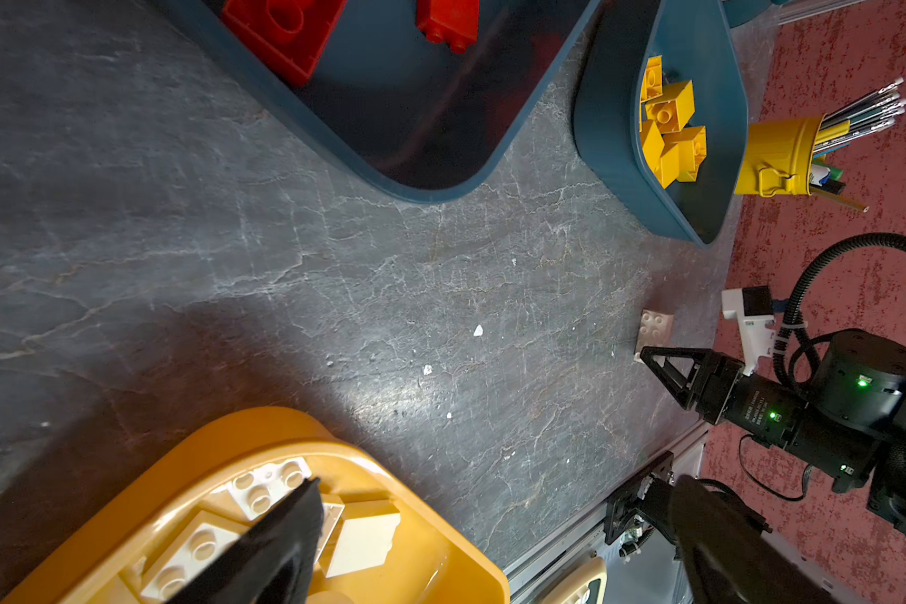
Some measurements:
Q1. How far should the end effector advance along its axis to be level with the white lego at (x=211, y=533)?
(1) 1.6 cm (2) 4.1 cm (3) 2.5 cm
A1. (2)

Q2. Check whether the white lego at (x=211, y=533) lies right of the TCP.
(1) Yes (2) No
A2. (2)

